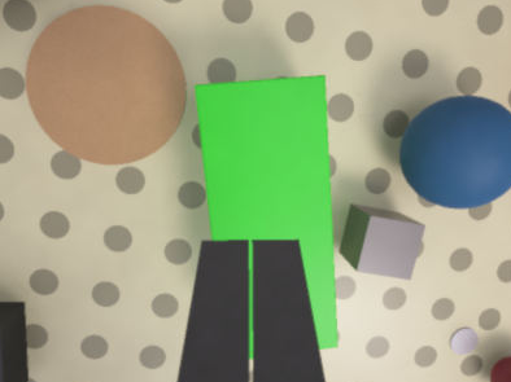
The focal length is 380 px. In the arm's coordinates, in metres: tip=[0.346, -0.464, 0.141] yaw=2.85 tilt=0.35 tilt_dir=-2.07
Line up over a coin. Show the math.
Coin: pixel (463, 341)
Going straight down, the gripper lands at: (236, 200)
Gap right in the picture ~ 0.173 m
Gap up in the picture ~ -0.123 m
Picture right, in the arm's axes = (cos(yaw), sin(yaw)) = (cos(2.85), sin(2.85)) = (-0.958, 0.287)
Picture up, in the arm's axes = (-sin(yaw), cos(yaw)) = (-0.287, -0.958)
Move = gap right * picture right + gap up * picture up = 0.173 * (-0.958, 0.287) + (-0.123) * (-0.287, -0.958) = (-0.130, 0.167) m
Target = tip + move = (0.346, -0.464) + (-0.130, 0.167) = (0.216, -0.297) m
Distance to move = sqrt((-0.130)**2 + 0.167**2) = 0.212 m
Lined up before moving (within 0.02 m)? 0.212 >= 0.02, so no
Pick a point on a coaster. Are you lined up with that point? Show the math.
Coaster: pixel (105, 84)
Going straight down, the gripper lands at: (236, 200)
Gap right in the picture ~ -0.075 m
Gap up in the picture ~ 0.061 m
Picture right, in the arm's axes = (cos(yaw), sin(yaw)) = (cos(2.85), sin(2.85)) = (-0.958, 0.287)
Picture up, in the arm's axes = (-sin(yaw), cos(yaw)) = (-0.287, -0.958)
Move = gap right * picture right + gap up * picture up = -0.075 * (-0.958, 0.287) + 0.061 * (-0.287, -0.958) = (0.054, -0.080) m
Target = tip + move = (0.346, -0.464) + (0.054, -0.080) = (0.400, -0.544) m
Distance to move = sqrt(0.054**2 + (-0.080)**2) = 0.097 m
Lined up (within 0.02 m)? 0.097 >= 0.02, so no
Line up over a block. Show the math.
Block: pixel (381, 241)
Going straight down, the gripper lands at: (236, 200)
Gap right in the picture ~ 0.089 m
Gap up in the picture ~ -0.031 m
Picture right, in the arm's axes = (cos(yaw), sin(yaw)) = (cos(2.85), sin(2.85)) = (-0.958, 0.287)
Picture up, in the arm's axes = (-sin(yaw), cos(yaw)) = (-0.287, -0.958)
Move = gap right * picture right + gap up * picture up = 0.089 * (-0.958, 0.287) + (-0.031) * (-0.287, -0.958) = (-0.076, 0.055) m
Target = tip + move = (0.346, -0.464) + (-0.076, 0.055) = (0.270, -0.409) m
Distance to move = sqrt((-0.076)**2 + 0.055**2) = 0.094 m
Lined up before moving (within 0.02 m)? 0.094 >= 0.02, so no
